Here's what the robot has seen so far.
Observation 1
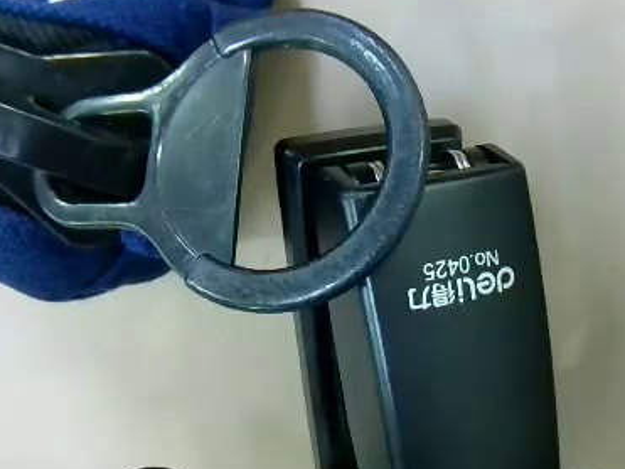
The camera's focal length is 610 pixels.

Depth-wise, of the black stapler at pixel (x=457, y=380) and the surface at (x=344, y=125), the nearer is the black stapler at pixel (x=457, y=380).
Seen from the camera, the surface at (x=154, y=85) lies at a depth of 4 inches.
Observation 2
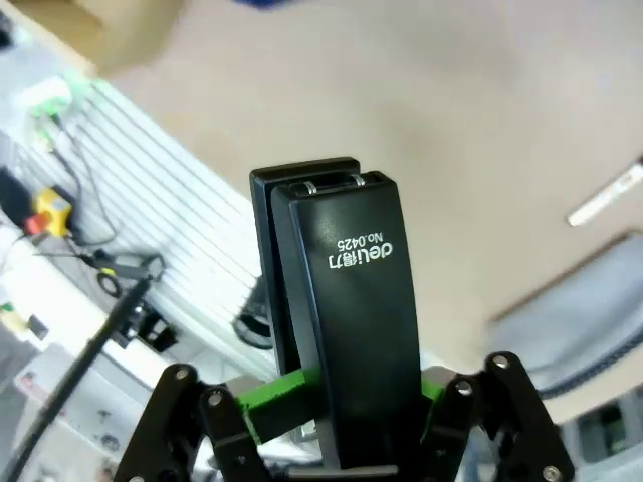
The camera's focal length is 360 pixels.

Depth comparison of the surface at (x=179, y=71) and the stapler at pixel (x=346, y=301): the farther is the surface at (x=179, y=71).
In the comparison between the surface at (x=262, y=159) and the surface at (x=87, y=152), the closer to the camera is the surface at (x=262, y=159).
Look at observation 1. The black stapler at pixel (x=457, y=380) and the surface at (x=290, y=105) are 4 inches apart.
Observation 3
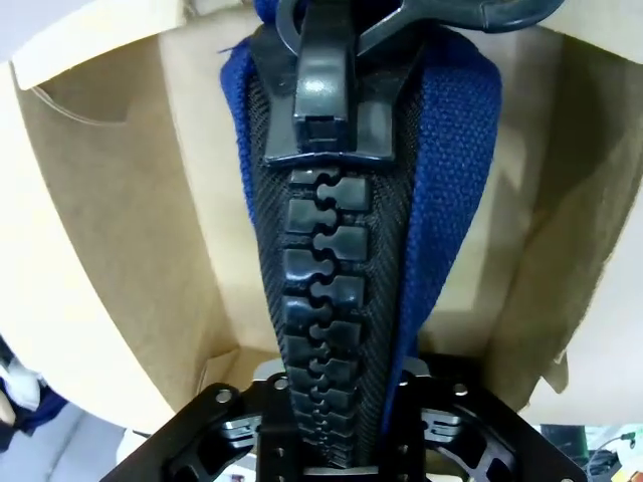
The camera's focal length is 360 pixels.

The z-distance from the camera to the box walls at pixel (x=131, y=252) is 6 inches.
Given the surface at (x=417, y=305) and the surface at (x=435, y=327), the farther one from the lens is the surface at (x=435, y=327).
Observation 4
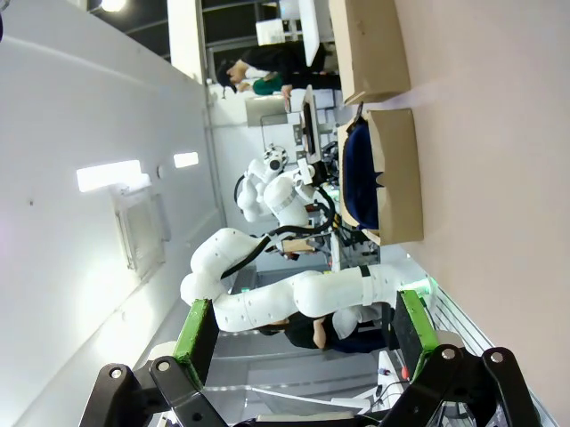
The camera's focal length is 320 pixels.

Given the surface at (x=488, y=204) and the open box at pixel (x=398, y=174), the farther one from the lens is the open box at pixel (x=398, y=174).
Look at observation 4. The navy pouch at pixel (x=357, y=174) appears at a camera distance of 24 inches.
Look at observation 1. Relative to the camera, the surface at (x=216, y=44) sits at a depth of 4 inches.
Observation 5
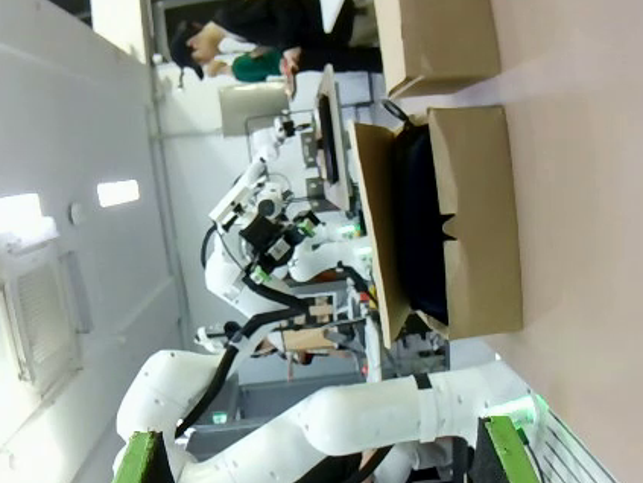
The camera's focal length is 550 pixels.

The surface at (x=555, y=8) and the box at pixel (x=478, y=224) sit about 9 inches from each other.
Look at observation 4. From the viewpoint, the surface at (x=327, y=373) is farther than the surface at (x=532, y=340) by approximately 145 inches.
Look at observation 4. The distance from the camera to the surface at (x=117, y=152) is 102 inches.
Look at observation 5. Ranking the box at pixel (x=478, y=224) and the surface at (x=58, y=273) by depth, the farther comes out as the surface at (x=58, y=273).
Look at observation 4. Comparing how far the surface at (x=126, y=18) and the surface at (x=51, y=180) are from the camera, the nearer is the surface at (x=51, y=180).
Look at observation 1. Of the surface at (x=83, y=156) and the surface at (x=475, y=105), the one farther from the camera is the surface at (x=475, y=105).
